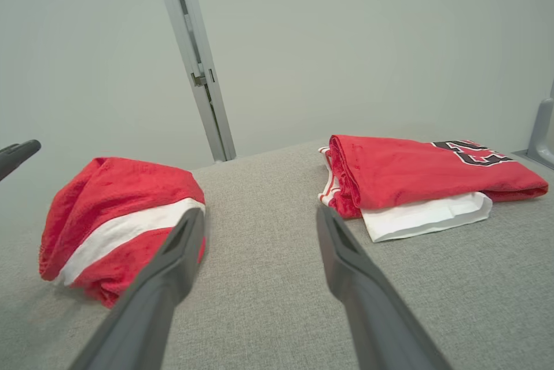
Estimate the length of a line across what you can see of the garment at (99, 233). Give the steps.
Actual size: about 16.1 cm
Endpoints: (56, 279), (164, 165)
Apparent size = sqrt((164 - 56)^2 + (279 - 165)^2) = 157 px
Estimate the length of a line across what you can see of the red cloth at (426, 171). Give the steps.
Actual size: about 20.2 cm
Endpoints: (336, 176), (523, 166)
Apparent size = sqrt((523 - 336)^2 + (176 - 166)^2) = 187 px
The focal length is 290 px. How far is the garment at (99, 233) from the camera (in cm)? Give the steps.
Distance from the camera = focal length * actual size / apparent size = 290 * 16.1 / 157 = 29.7 cm
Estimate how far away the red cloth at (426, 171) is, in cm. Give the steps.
Distance from the camera = focal length * actual size / apparent size = 290 * 20.2 / 187 = 31.3 cm
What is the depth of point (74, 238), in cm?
28.9
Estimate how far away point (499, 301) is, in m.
0.215
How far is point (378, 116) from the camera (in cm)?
84.1
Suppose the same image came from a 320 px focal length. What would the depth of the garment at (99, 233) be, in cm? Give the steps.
Distance from the camera = focal length * actual size / apparent size = 320 * 16.1 / 157 = 32.8 cm
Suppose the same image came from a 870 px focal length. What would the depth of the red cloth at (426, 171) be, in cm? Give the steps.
Distance from the camera = focal length * actual size / apparent size = 870 * 20.2 / 187 = 94.0 cm
